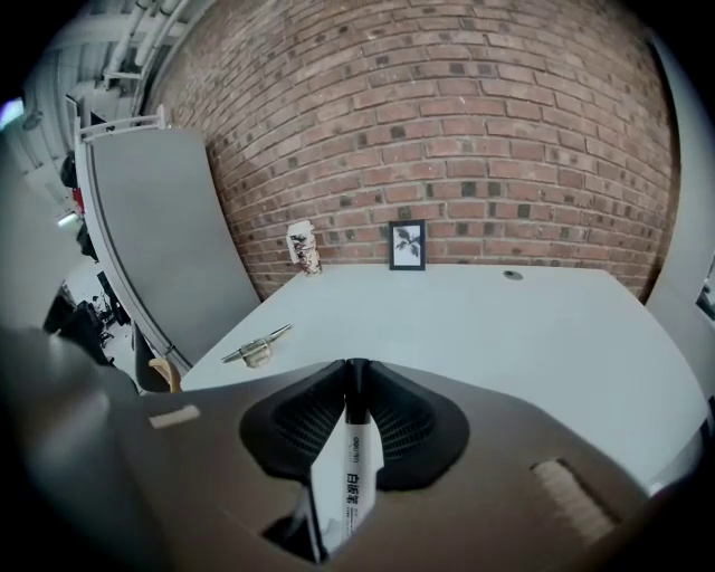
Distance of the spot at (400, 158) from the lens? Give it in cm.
39.5 centimetres.
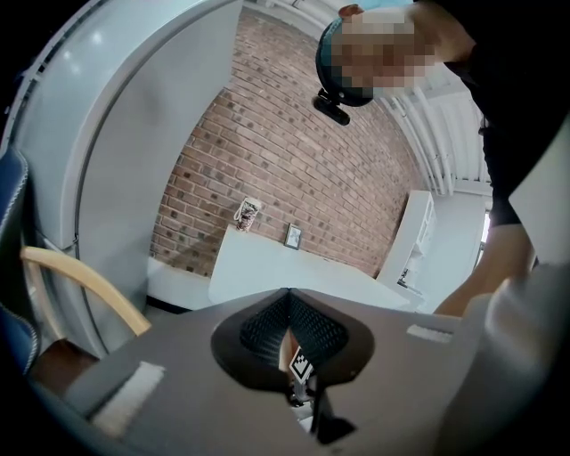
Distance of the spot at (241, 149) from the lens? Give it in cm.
66.9 centimetres.
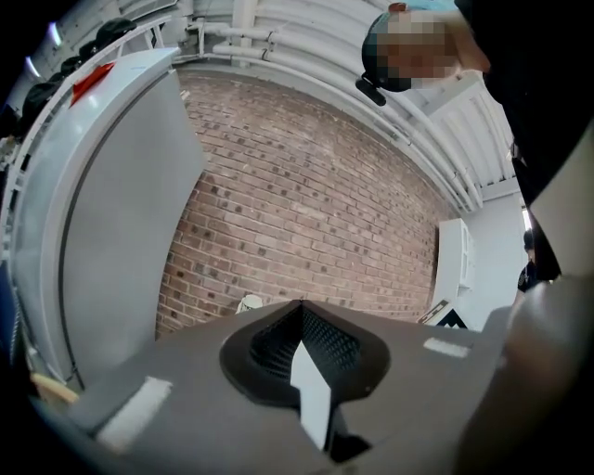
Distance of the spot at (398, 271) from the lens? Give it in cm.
94.5 centimetres.
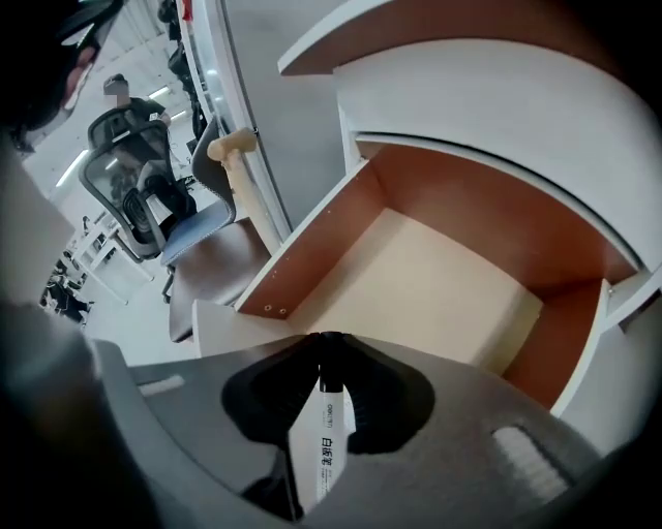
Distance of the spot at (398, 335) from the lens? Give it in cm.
16.6 centimetres.
